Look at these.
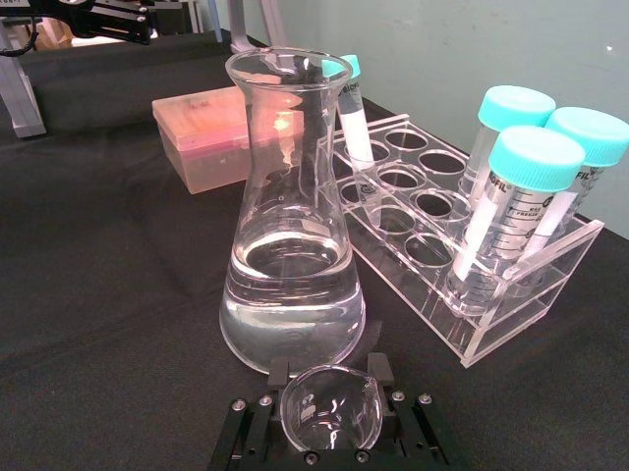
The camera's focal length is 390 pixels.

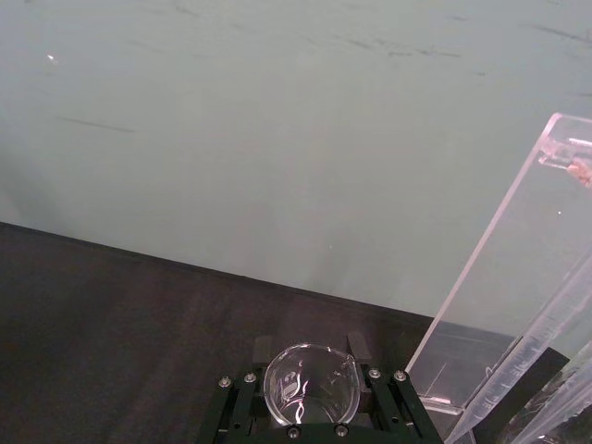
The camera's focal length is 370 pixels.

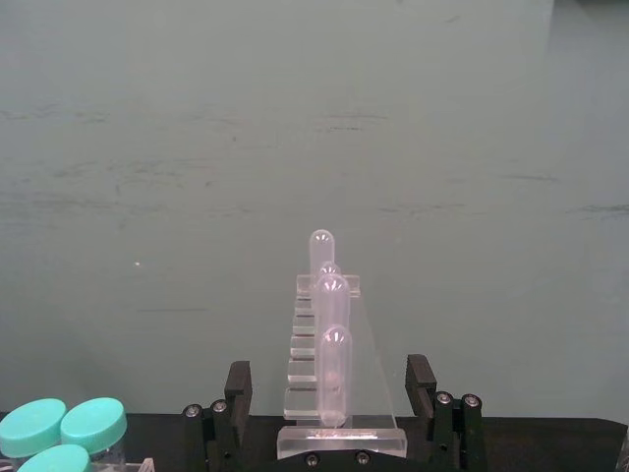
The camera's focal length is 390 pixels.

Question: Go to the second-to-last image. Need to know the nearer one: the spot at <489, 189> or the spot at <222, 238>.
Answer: the spot at <489, 189>

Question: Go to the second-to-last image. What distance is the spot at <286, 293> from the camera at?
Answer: around 29.5 cm

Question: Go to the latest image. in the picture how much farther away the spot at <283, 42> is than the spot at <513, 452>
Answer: around 16.6 cm

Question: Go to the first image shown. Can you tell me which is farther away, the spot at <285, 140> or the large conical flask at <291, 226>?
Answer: the large conical flask at <291, 226>

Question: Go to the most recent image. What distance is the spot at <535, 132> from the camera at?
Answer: around 54.9 cm

